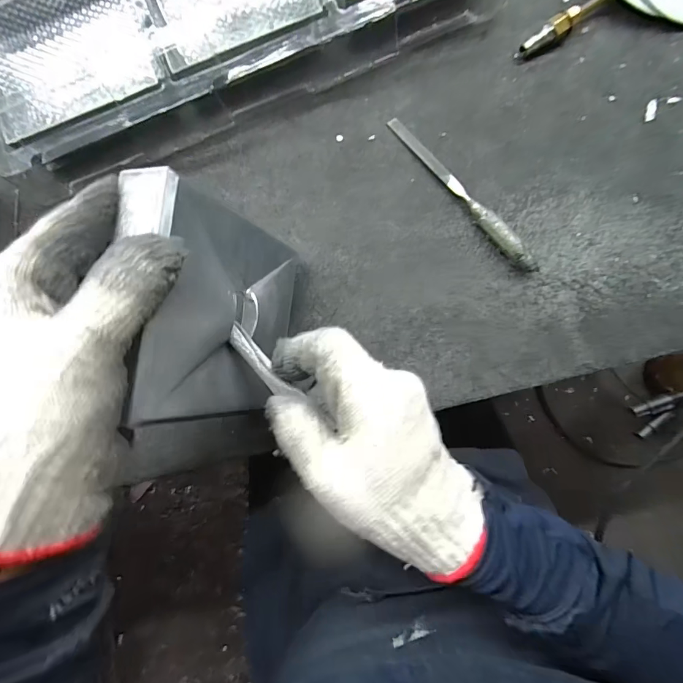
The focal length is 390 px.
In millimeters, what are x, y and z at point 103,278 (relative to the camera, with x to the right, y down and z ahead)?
(-104, -28, 169)

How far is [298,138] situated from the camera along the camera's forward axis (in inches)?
13.48

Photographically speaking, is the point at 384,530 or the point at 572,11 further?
the point at 572,11

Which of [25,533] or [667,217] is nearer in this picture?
[25,533]

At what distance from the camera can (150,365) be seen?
19.4 cm

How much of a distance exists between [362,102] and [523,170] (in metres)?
0.154

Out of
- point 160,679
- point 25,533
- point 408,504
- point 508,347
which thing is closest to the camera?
point 25,533

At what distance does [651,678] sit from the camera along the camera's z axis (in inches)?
8.23

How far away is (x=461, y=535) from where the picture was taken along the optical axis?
0.209 metres

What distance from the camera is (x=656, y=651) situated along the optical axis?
8.41 inches

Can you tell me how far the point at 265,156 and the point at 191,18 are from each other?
0.122 m

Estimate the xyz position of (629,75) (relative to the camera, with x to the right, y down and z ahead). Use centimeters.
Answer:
(25.1, -23.2, 33.5)

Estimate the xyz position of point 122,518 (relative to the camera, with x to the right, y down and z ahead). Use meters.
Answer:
(-0.570, 0.462, 1.006)

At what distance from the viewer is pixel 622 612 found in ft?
0.714

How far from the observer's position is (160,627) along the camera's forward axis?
102.1 cm

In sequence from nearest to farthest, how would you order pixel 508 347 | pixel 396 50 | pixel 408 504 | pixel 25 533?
pixel 25 533, pixel 408 504, pixel 508 347, pixel 396 50

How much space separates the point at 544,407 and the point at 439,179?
2.975 feet

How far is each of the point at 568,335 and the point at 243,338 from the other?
0.253 meters

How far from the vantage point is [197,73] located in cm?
31.6

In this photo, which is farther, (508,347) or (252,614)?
(252,614)

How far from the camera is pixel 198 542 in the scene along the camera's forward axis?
1.041m

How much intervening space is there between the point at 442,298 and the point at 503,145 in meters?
0.147

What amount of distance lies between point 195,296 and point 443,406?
0.667 ft
